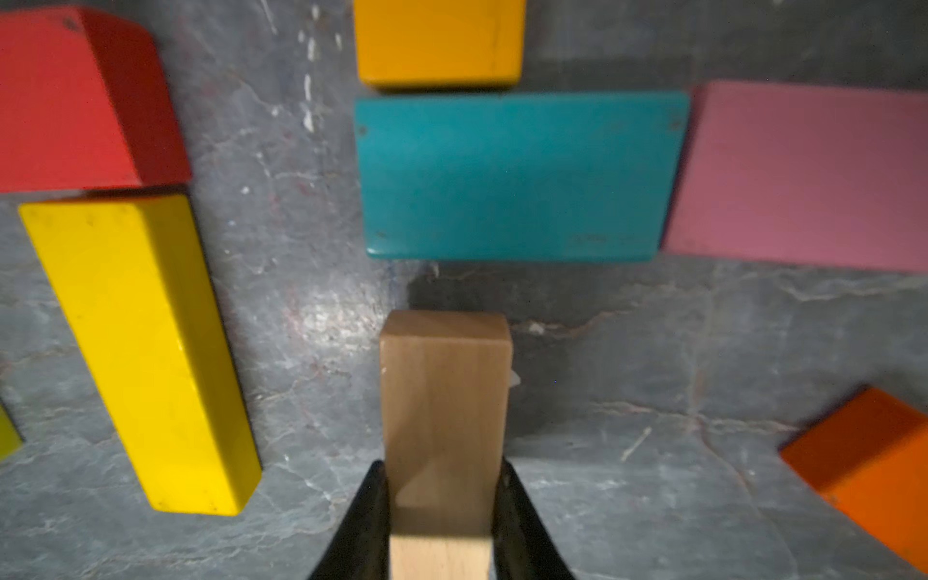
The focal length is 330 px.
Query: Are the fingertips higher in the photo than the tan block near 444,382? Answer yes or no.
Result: No
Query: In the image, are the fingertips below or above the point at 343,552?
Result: Above
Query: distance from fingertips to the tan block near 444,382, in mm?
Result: Approx. 37 mm
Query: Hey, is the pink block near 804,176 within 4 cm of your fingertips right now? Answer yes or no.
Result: No
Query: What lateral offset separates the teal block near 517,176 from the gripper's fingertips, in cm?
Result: Right by 1.2 cm
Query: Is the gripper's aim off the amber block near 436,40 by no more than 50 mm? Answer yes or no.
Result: No
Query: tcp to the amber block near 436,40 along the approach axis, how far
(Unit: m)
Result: Approx. 0.006 m
